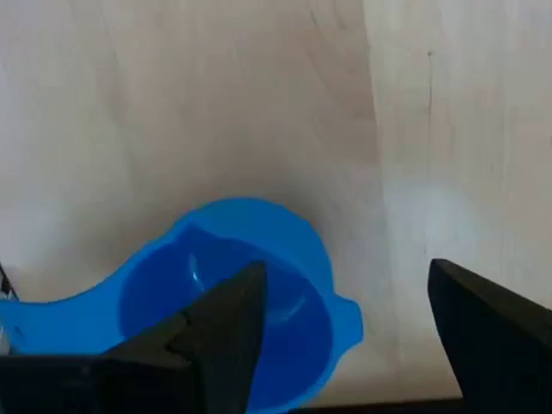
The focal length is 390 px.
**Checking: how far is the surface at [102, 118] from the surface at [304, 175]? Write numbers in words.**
Eight centimetres.

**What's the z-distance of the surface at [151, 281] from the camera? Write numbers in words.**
Fifteen centimetres.

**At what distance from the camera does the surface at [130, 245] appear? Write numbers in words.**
Eighteen centimetres.

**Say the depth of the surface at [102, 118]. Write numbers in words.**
Sixteen centimetres.

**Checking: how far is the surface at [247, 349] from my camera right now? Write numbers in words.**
Nine centimetres.

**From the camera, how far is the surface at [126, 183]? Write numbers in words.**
Seventeen centimetres.

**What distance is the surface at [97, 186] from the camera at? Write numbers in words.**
Seventeen centimetres.

